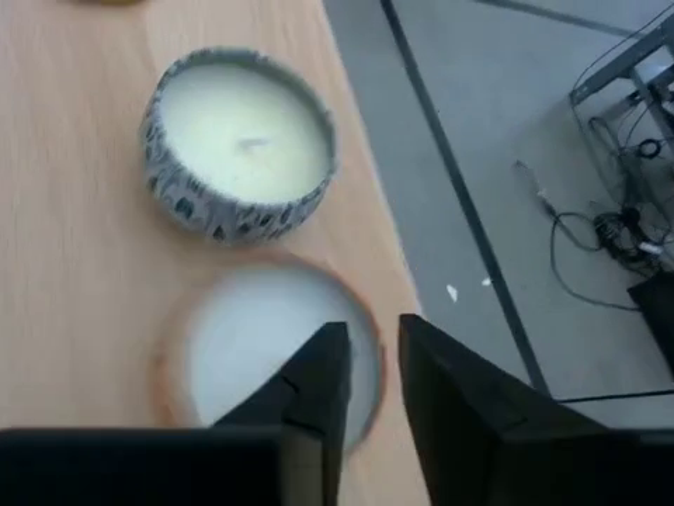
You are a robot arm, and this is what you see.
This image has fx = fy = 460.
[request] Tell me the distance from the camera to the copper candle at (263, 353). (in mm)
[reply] 149
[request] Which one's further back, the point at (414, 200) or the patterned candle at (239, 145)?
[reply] point at (414, 200)
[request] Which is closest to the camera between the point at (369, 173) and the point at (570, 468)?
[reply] point at (570, 468)
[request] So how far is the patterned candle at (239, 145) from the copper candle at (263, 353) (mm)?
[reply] 67
